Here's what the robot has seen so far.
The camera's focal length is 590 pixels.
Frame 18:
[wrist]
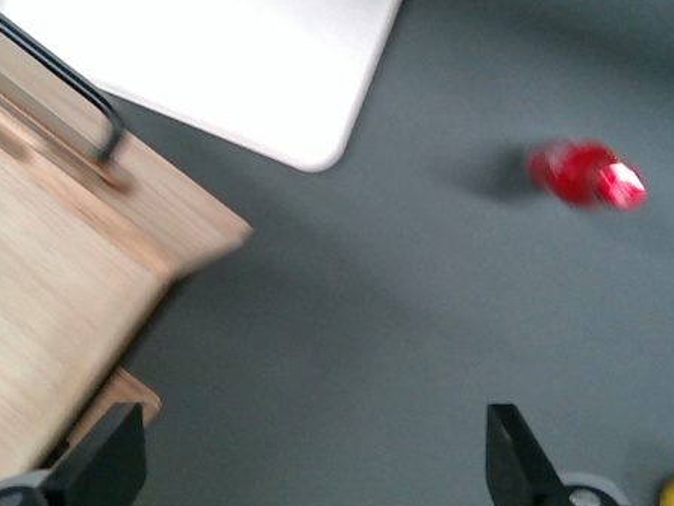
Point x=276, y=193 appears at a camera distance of 0.586 m.
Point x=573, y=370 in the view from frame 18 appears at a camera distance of 0.591 m.
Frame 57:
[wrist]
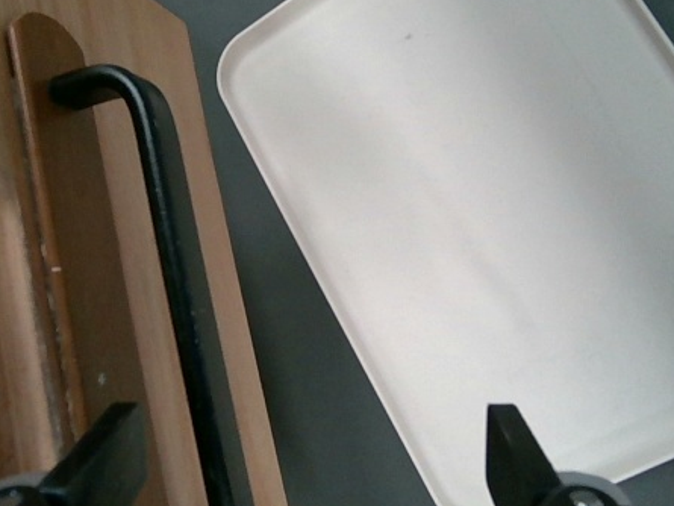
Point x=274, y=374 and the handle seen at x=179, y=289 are 0.296 m apart.
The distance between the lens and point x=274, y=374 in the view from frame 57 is 0.430 m.
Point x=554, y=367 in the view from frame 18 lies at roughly 0.592 m from the camera.
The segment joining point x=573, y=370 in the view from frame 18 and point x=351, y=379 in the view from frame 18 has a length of 0.224 m.
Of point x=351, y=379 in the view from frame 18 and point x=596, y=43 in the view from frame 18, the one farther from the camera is point x=351, y=379 in the view from frame 18.
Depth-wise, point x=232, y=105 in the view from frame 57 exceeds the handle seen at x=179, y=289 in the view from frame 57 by 0.286 m.
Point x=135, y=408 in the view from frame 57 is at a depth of 0.142 m.
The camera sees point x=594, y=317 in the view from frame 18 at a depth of 0.578 m.
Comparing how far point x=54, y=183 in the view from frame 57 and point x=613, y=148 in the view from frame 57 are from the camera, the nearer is point x=54, y=183 in the view from frame 57.
